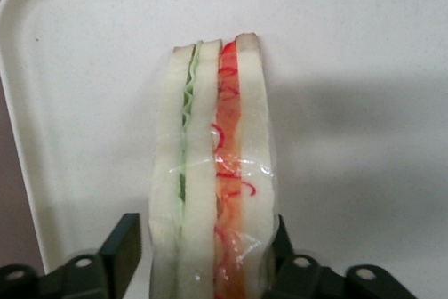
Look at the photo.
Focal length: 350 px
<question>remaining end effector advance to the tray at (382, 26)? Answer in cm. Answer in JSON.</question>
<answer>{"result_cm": 3.5}</answer>
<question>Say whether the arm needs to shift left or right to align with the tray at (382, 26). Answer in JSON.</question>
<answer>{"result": "right"}</answer>
